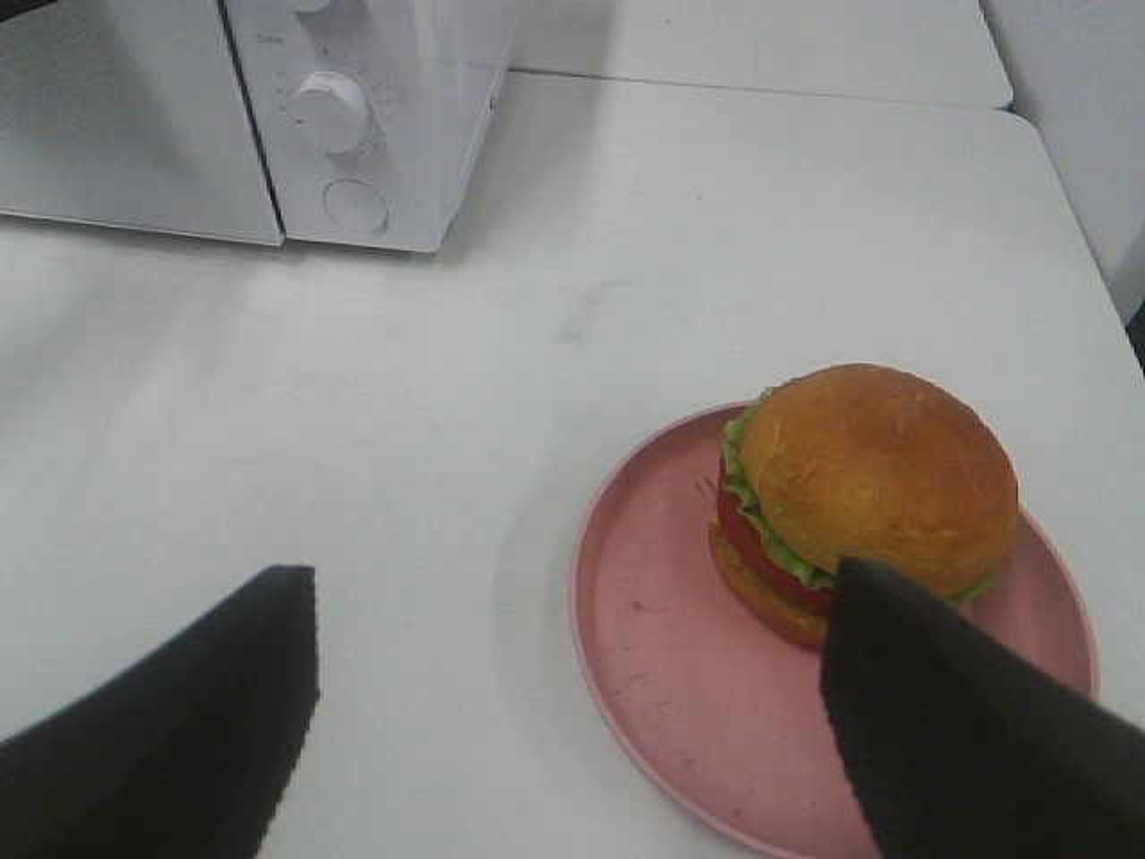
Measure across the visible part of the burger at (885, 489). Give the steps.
Physical size ~ 12.4 cm
Edge pixels: (709, 545), (1004, 452)
Size in pixels = sqrt((1004 - 709)**2 + (545 - 452)**2) = 309 px
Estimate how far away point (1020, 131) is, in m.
0.659
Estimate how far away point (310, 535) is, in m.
0.417
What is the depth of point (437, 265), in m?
0.544
